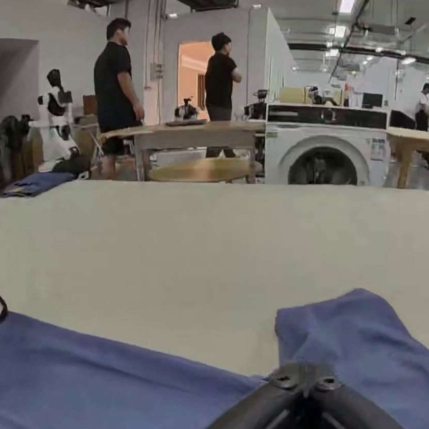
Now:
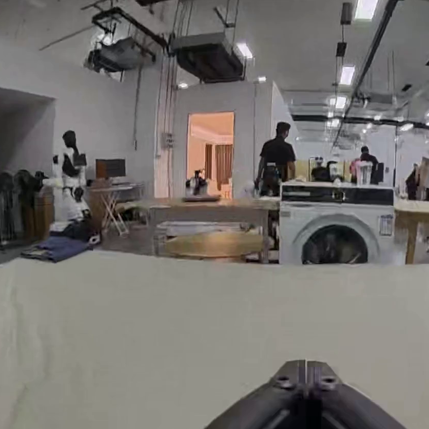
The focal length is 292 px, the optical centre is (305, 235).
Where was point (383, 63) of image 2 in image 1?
out of view
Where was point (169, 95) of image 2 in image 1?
[158, 26]
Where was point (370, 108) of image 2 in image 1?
[371, 39]
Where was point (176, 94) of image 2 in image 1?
[166, 24]
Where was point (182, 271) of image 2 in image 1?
[159, 193]
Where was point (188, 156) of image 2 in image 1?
[178, 86]
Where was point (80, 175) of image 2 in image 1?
[67, 112]
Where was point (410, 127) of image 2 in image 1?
[413, 61]
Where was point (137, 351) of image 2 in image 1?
[99, 273]
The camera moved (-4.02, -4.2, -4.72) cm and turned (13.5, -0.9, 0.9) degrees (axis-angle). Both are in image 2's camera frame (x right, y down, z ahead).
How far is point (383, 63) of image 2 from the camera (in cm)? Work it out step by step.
Same point in image 1: out of view, so can't triangulate
Depth by eye ~ 774.5 cm
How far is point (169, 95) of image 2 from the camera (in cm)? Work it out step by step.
Same point in image 1: (158, 26)
Lens distortion: too large to triangulate
Depth by eye ~ 561.3 cm
